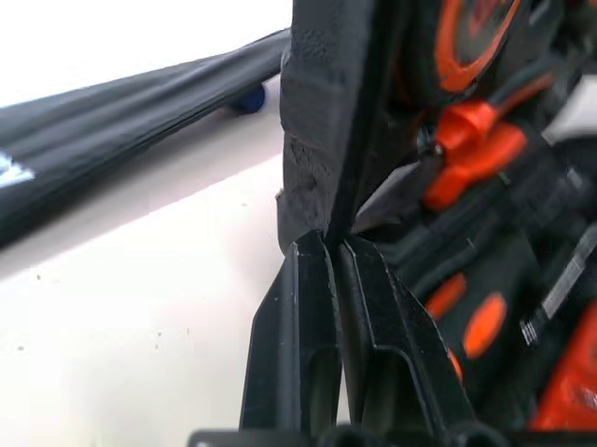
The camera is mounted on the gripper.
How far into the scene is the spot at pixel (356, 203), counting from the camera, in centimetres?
Its depth is about 8.4 centimetres.
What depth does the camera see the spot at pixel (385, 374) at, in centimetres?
I'd estimate 6.1 centimetres.
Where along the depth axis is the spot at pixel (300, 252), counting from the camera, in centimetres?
Close to 7.7 centimetres.
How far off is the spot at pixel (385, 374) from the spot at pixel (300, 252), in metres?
The distance is about 0.028 metres.
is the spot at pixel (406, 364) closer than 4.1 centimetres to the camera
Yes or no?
No
